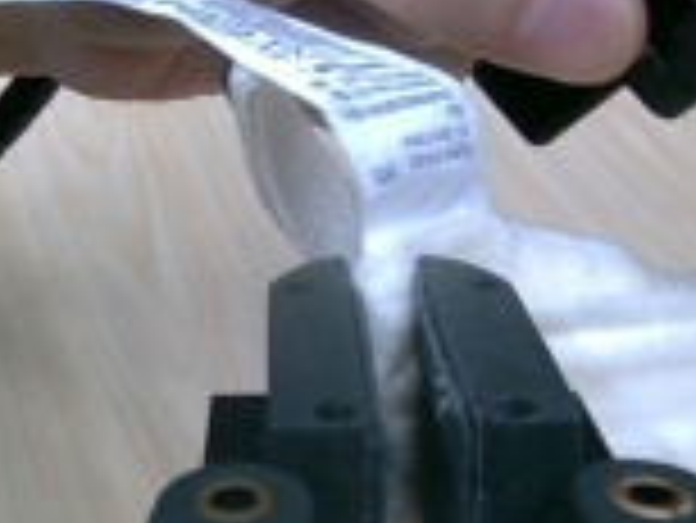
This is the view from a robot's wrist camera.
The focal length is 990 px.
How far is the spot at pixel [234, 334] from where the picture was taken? 286 millimetres
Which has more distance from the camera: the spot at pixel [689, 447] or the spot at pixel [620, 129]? The spot at pixel [620, 129]
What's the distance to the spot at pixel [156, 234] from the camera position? 318 millimetres
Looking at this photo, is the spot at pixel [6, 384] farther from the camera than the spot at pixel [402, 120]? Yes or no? Yes
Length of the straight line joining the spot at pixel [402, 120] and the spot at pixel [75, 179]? 247 millimetres
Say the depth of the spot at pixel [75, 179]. 340 millimetres
